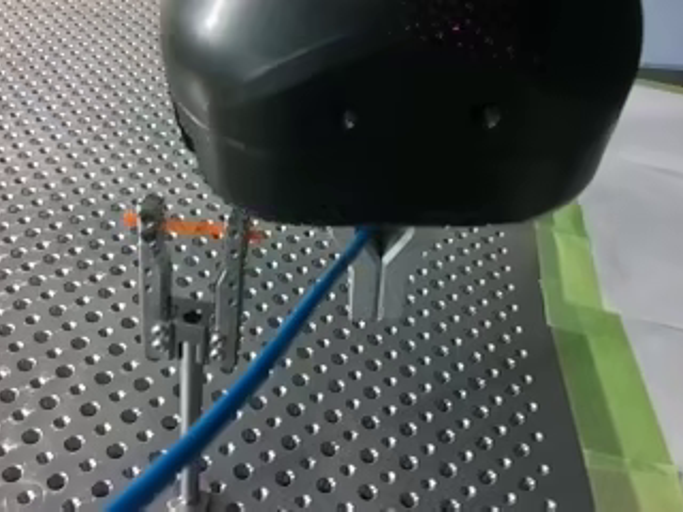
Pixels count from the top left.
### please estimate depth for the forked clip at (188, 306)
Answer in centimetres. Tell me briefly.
About 21.2 centimeters.

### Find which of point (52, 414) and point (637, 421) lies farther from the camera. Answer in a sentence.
It would be point (637, 421).

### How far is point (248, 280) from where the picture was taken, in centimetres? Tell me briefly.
Roughly 40.4 centimeters.

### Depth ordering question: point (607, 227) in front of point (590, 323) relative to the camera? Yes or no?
no

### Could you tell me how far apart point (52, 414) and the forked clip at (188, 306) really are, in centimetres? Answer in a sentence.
That's roughly 14.6 centimeters.

